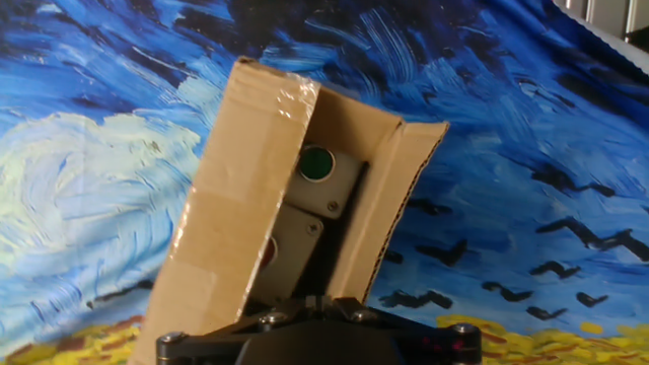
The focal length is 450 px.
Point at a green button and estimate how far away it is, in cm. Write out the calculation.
Pixel: (315, 163)
Endpoints: (311, 181), (321, 147)
Apparent span = √((321 − 311)² + (181 − 147)²) = 35 px
Real span ≈ 2.7 cm
Distance = focal length × real span / apparent span = 450 × 2.7 / 35 = 34.7 cm
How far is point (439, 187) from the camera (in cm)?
42.7
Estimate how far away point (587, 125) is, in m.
0.43
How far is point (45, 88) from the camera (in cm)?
39.9
